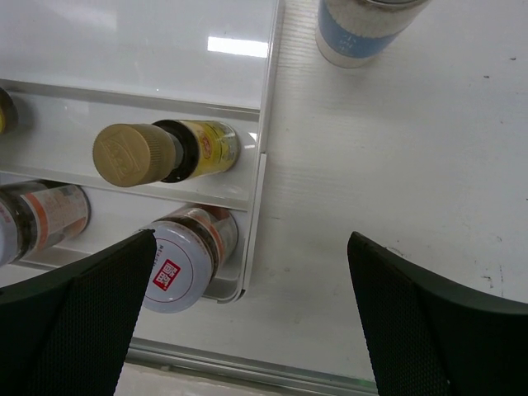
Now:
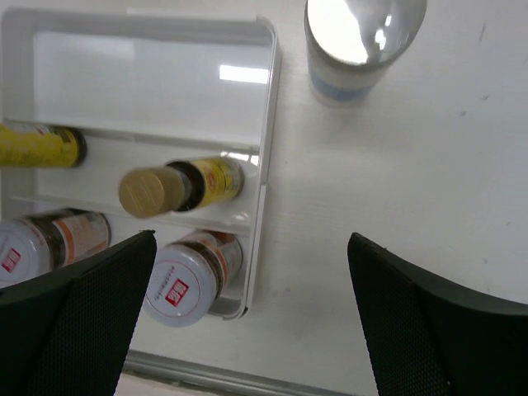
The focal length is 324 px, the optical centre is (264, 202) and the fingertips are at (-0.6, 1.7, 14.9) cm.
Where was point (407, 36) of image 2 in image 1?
out of view
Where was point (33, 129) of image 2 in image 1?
out of view
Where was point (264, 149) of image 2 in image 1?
[264, 114]
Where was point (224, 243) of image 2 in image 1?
[219, 220]
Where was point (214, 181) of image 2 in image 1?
[209, 147]
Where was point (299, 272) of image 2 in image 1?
[299, 252]
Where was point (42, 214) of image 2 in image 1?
[7, 186]
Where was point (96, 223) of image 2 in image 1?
[73, 197]
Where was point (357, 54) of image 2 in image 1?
out of view
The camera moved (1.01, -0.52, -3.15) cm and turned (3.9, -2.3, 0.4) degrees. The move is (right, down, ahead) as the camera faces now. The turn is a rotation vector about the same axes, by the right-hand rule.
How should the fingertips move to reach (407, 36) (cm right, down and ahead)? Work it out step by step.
In image 1: out of view, so can't triangulate
Estimated depth ≈ 15.4 cm
Right of the camera ≈ 6.9 cm
Down from the camera ≈ -8.0 cm
Offset = (right, down, depth) - fingertips = (6.9, -8.0, 15.4) - (-0.6, 1.7, 14.9) = (7.5, -9.7, 0.5) cm
Would the fingertips close on that exact spot? no
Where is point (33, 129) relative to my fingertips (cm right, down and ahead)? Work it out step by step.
In image 1: out of view, so can't triangulate
Estimated depth ≈ 28.6 cm
Right of the camera ≈ -20.7 cm
Down from the camera ≈ -6.5 cm
Offset = (right, down, depth) - fingertips = (-20.7, -6.5, 28.6) - (-0.6, 1.7, 14.9) = (-20.1, -8.2, 13.7) cm
Would the fingertips close on that exact spot? no
